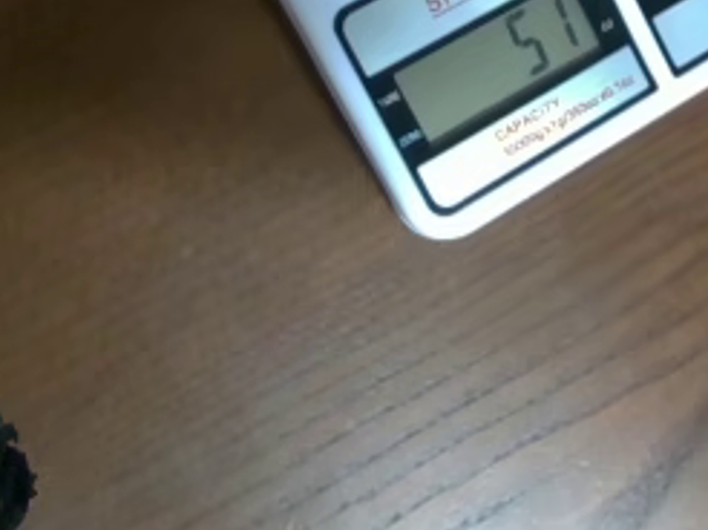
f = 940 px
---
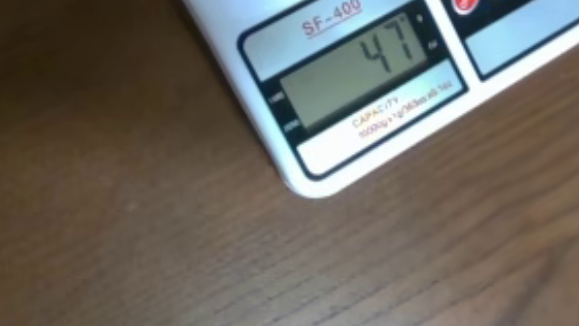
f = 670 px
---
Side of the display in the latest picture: right.
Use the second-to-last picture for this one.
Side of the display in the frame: right.
